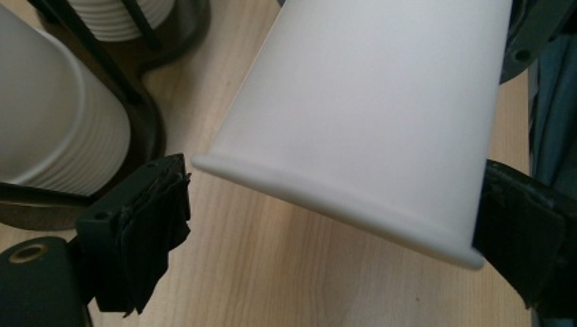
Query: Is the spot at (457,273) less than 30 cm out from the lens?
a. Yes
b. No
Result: a
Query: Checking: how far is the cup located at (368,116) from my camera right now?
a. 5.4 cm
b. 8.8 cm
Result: a
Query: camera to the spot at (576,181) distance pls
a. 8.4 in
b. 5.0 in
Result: a
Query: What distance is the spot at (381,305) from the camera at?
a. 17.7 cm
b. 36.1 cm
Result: a
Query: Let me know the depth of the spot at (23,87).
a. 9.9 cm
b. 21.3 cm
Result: a
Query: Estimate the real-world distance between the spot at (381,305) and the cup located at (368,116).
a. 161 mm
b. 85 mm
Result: a
